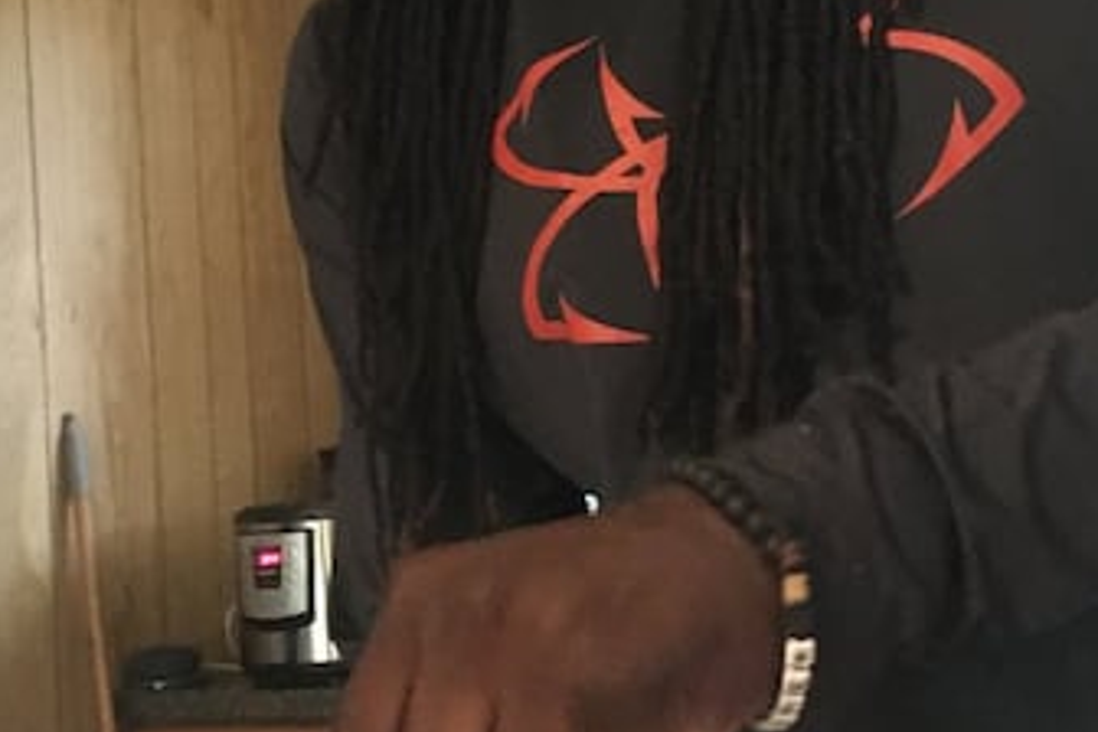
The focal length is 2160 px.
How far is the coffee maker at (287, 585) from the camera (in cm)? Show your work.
Endpoints: (279, 506), (290, 684)
Physical size ≈ 21.7 cm
Size in the image = sqrt((290 - 279)^2 + (684 - 506)^2) = 178 px
Distance = focal length * physical size / size in the image = 2160 * 21.7 / 178 = 263.3 cm
